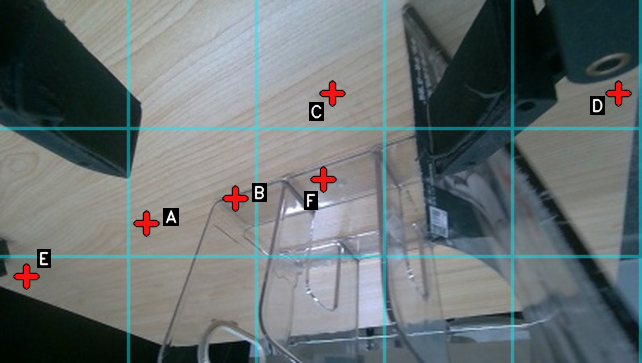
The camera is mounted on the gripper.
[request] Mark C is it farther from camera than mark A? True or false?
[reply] false
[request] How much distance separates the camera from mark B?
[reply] 29.8 cm
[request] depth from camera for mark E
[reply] 48.5 cm
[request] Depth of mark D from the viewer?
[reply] 19.2 cm
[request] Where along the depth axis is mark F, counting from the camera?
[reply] 26.9 cm
